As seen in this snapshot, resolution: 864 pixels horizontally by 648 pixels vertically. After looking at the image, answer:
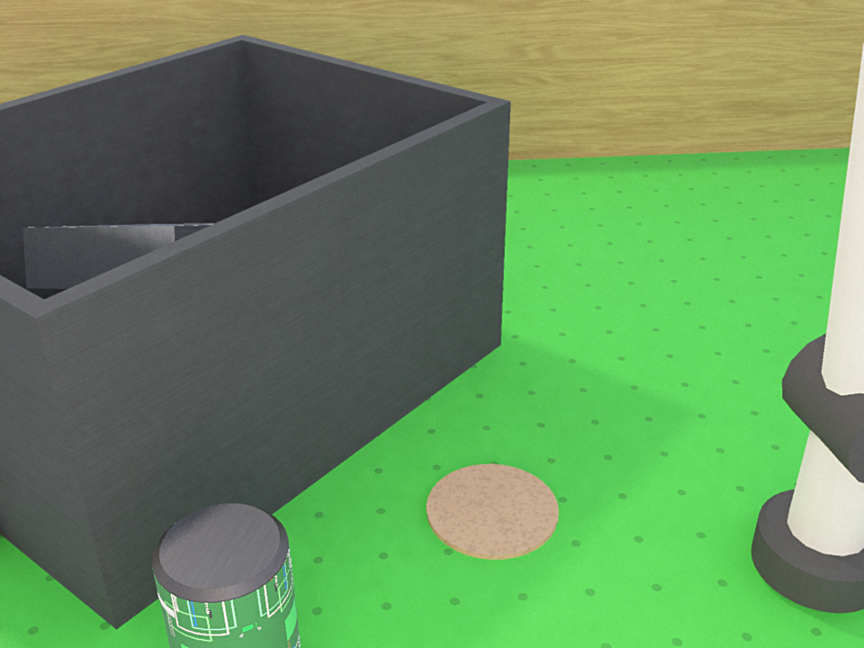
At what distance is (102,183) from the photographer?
80.7 centimetres

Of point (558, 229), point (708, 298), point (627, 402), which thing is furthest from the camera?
point (558, 229)

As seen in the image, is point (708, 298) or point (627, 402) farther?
point (708, 298)

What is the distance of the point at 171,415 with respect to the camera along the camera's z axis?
21.93 inches

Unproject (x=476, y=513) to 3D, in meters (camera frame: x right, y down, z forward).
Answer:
(0.030, 0.129, 0.659)

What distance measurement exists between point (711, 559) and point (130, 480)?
1.207ft

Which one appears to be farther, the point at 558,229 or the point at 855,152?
the point at 558,229

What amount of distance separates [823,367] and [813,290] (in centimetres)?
41.2

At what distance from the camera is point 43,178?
0.763 m

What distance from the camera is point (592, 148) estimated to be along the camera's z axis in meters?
1.205

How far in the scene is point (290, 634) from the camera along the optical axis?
490mm

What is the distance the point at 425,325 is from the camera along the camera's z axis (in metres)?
0.738

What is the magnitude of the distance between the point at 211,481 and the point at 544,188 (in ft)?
2.113

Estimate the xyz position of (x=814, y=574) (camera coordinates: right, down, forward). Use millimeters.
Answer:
(228, 149, 574)

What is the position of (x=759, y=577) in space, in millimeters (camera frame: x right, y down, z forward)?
(208, 161, 614)

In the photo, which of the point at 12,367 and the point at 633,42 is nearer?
the point at 12,367

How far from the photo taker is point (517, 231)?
1033mm

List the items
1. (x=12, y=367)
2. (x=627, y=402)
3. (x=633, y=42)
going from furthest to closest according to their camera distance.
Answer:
1. (x=633, y=42)
2. (x=627, y=402)
3. (x=12, y=367)

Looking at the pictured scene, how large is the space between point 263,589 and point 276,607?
1.9 cm

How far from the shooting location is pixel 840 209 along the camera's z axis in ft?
3.535

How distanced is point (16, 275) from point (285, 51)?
295 millimetres

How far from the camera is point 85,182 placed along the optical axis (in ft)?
2.607
